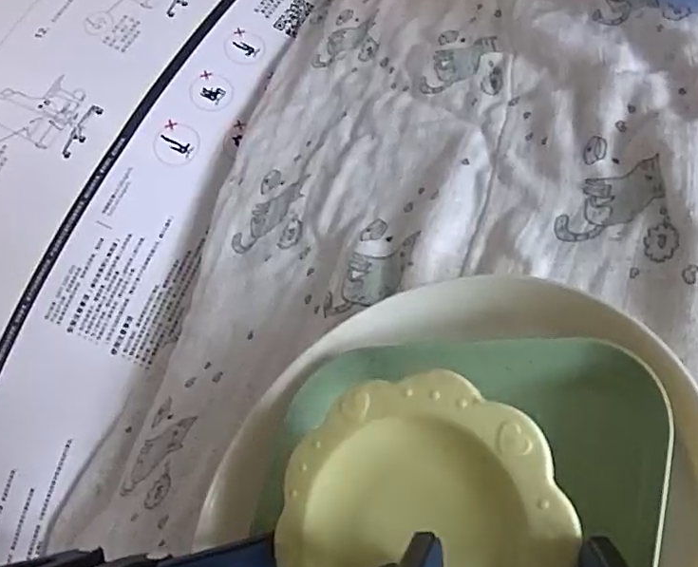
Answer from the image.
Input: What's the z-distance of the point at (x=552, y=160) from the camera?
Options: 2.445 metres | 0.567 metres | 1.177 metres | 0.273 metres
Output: 0.273 metres
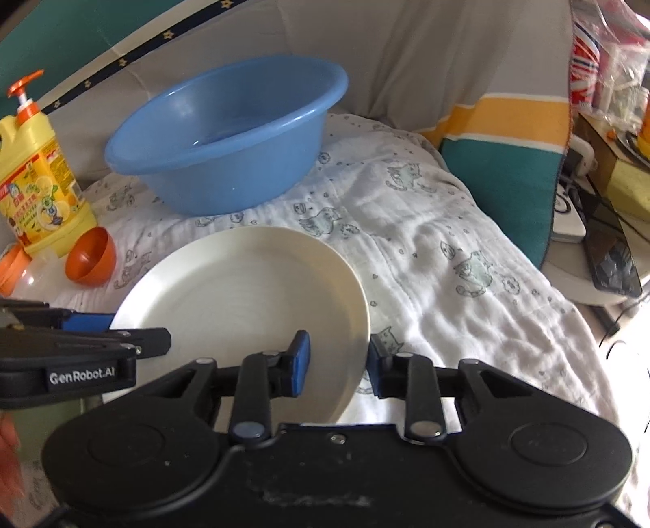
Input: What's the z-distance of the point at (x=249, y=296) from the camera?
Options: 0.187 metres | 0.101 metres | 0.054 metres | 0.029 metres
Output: 0.187 metres
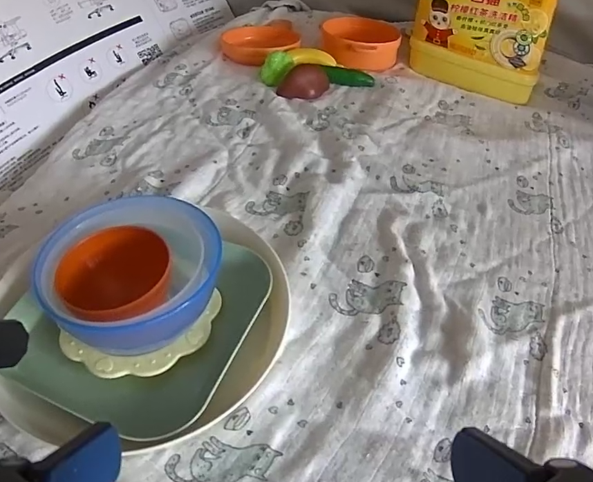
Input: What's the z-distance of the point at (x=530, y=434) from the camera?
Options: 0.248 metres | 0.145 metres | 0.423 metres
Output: 0.248 metres
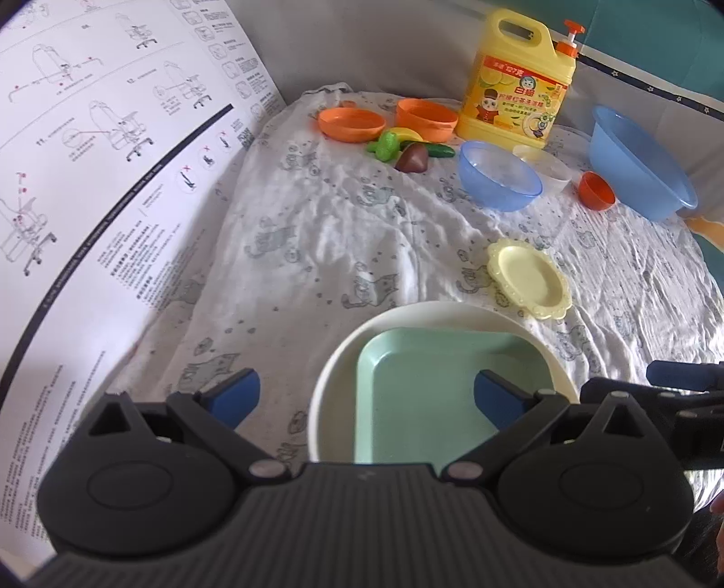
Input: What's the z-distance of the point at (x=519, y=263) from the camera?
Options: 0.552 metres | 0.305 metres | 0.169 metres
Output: 0.305 metres
